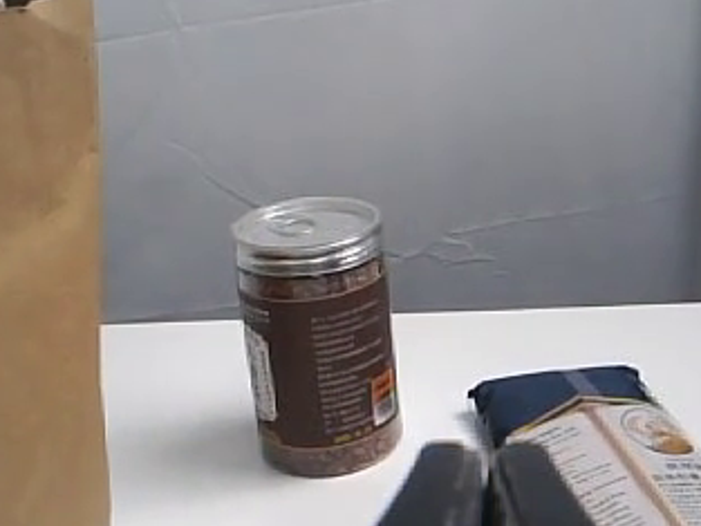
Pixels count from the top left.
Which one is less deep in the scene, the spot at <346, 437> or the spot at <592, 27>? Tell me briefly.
Pretty sure it's the spot at <346, 437>.

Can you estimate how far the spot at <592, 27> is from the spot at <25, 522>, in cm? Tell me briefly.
About 65.1 cm.

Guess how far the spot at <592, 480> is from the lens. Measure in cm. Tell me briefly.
I'd say 47.5 cm.

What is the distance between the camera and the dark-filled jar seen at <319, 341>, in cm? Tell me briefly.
About 51.9 cm from the camera.

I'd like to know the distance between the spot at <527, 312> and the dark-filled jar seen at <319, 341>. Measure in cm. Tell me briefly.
22.2 cm or so.

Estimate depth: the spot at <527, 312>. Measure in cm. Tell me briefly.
70.0 cm or so.

